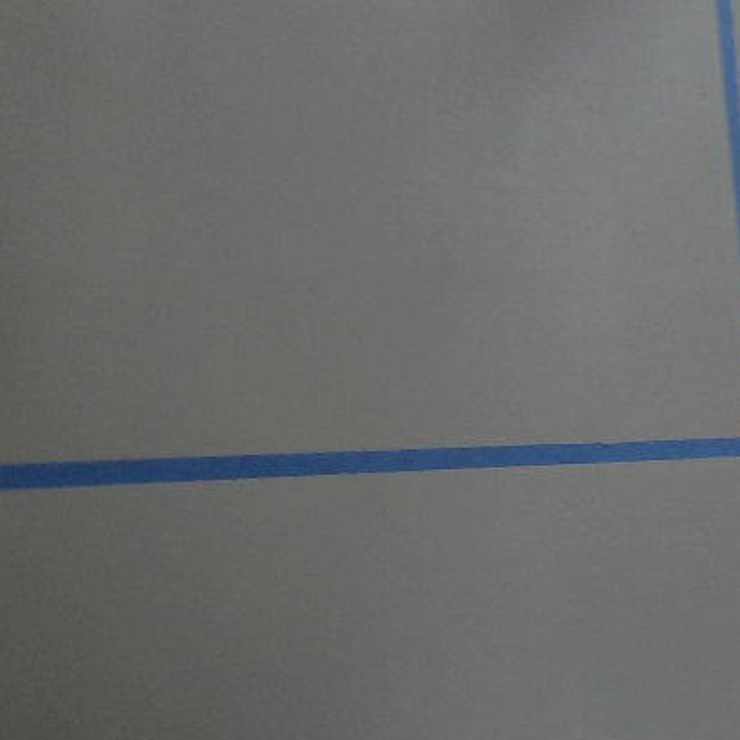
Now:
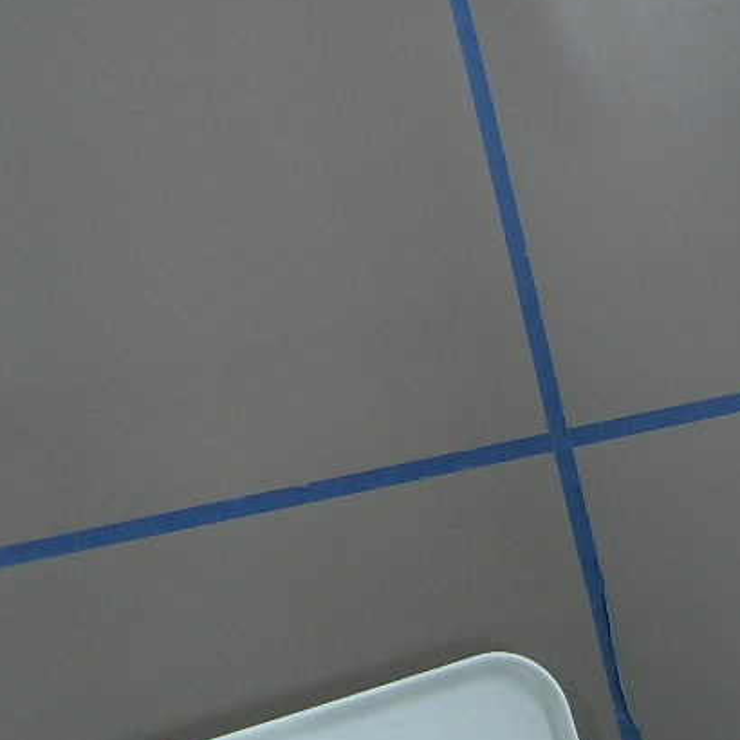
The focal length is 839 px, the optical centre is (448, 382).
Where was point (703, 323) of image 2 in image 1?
[85, 348]
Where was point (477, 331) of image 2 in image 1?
out of view
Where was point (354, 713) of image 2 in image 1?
out of view
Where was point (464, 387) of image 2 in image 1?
out of view
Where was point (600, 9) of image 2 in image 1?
out of view
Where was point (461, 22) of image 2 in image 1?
out of view
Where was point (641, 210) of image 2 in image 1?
[41, 176]
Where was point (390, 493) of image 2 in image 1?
out of view
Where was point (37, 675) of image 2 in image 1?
out of view
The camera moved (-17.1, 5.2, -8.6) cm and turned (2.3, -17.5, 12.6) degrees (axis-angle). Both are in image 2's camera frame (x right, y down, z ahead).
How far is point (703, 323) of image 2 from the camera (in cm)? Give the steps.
In image 1: (85, 348)
Lens distortion: small
With the camera's turn undone = (85, 348) rotated by (-2.3, 17.5, -12.6) degrees = (364, 430)
Parallax in x = 364 - 703 = -339 px
Pixels from centre = 364 - 448 = -84 px
Depth = (focal length * move right - pixels from centre * move ahead) / parallax = (839 * (-17.1) - (-84) * (-8.6)) / (-339) = (-14346.9 - 722.4) / (-339) = -15069.3 / (-339) = 44.5 cm
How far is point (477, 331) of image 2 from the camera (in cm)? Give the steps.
In image 1: out of view, so can't triangulate
Depth by eye ~ 43.9 cm
